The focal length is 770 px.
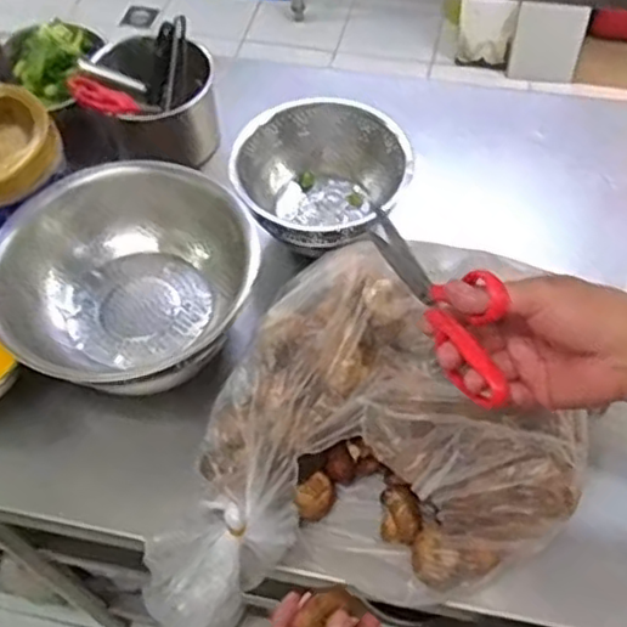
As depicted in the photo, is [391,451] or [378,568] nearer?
[391,451]

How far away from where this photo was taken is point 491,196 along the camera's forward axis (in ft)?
3.618

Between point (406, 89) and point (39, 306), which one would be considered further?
point (406, 89)

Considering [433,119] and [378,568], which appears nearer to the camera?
[378,568]

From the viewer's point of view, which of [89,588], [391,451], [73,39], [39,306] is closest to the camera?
[391,451]

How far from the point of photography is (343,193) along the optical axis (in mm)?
951

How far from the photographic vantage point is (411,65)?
107.9 cm

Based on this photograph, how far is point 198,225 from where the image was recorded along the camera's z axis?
845 millimetres

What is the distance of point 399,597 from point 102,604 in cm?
93.2

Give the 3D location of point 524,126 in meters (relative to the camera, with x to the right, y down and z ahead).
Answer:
(0.285, -0.250, 1.053)

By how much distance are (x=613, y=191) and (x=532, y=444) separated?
557 millimetres

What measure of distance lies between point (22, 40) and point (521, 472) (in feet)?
2.932

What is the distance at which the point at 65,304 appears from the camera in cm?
80.8

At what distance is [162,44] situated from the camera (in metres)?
1.010

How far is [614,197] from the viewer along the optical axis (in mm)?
1030

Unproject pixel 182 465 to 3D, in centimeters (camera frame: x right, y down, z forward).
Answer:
(-14.8, 17.4, 86.7)

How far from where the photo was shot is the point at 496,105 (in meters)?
1.059

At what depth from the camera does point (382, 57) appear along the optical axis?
107.6cm

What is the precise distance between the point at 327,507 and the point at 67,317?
1.103 feet

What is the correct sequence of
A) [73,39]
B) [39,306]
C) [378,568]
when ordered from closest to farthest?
[378,568]
[39,306]
[73,39]

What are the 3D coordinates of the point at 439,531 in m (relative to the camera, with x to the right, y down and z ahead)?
(0.108, 0.188, 0.647)

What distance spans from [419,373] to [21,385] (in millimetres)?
454

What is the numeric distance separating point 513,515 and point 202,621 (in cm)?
26.0
